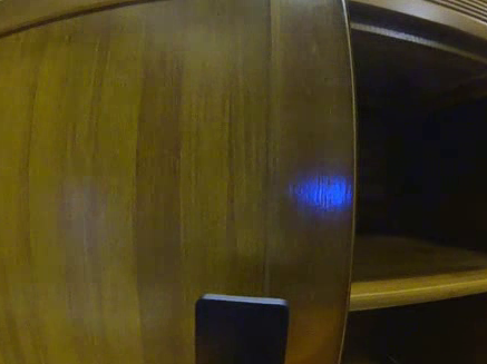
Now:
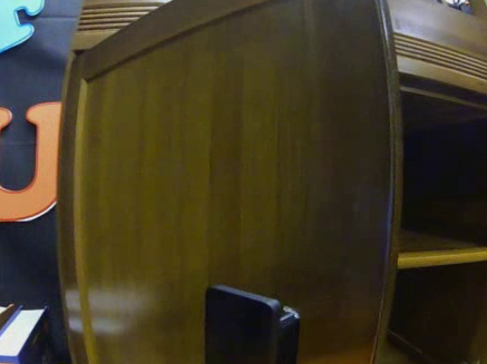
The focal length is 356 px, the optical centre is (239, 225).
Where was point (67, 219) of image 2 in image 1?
out of view
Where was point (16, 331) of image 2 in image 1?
out of view
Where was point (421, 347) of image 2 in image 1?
out of view
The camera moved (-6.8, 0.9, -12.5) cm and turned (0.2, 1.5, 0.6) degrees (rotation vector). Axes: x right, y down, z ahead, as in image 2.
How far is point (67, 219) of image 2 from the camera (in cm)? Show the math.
In image 1: out of view, so can't triangulate
Depth ≈ 28.5 cm
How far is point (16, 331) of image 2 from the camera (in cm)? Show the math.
In image 1: out of view, so can't triangulate
Depth ≈ 33.4 cm
